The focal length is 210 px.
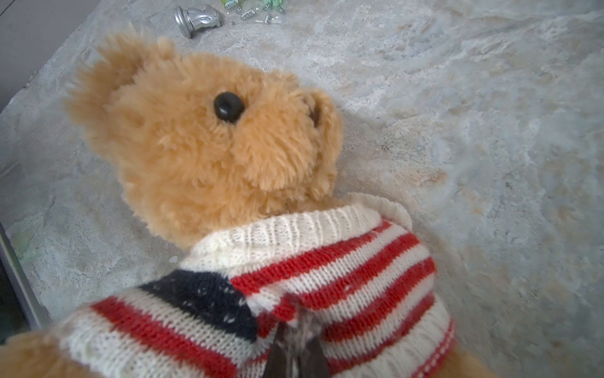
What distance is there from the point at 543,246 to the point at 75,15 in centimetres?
70.5

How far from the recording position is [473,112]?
0.175m

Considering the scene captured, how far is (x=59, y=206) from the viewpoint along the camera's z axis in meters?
0.257

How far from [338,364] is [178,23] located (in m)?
0.351

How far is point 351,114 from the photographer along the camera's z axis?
200 millimetres

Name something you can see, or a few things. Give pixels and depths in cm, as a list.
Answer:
- teddy bear [196,147]: 9.2 cm

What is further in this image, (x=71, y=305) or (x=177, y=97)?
(x=71, y=305)

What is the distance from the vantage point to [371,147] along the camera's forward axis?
0.614ft

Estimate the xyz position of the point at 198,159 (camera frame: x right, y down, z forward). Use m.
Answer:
(-0.040, -0.018, 0.092)

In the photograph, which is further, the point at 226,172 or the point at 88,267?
the point at 88,267

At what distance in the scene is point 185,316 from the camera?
78 millimetres

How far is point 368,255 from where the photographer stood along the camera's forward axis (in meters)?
0.099

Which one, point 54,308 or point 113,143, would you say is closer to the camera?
point 113,143

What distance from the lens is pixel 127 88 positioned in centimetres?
10.2

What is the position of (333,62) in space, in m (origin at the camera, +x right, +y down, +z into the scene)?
(0.044, -0.136, 0.219)

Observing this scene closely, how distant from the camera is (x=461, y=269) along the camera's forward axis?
15.0 cm

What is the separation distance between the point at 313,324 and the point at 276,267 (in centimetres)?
2.4

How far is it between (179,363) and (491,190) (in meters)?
0.215
